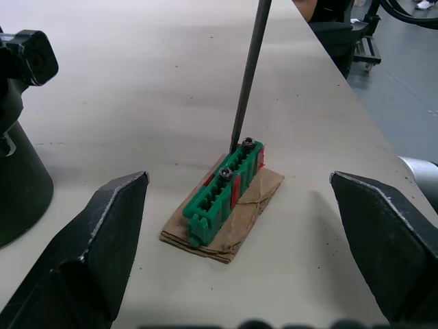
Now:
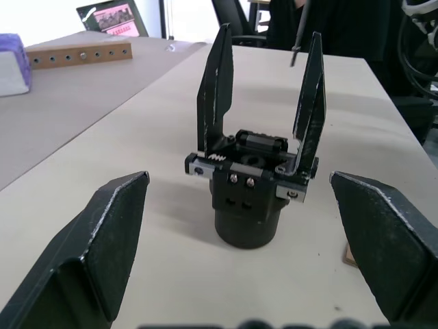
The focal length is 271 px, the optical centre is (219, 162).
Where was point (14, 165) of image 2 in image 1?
out of view
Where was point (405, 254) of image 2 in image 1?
on the gripper
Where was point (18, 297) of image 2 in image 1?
on the gripper
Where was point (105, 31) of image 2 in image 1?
out of view
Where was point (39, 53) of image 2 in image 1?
out of view
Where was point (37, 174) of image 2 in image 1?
out of view
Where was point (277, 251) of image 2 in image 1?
[24, 248]
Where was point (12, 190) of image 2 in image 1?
out of view
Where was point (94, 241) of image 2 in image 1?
on the gripper
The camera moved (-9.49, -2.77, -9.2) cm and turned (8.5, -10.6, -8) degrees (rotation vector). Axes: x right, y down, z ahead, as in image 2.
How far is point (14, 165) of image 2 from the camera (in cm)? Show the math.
Same point in image 1: out of view, so can't triangulate
Depth ≈ 26.8 cm
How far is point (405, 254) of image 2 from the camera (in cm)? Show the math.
Same point in image 1: it moves with the camera, so can't triangulate
Depth ≈ 6.4 cm
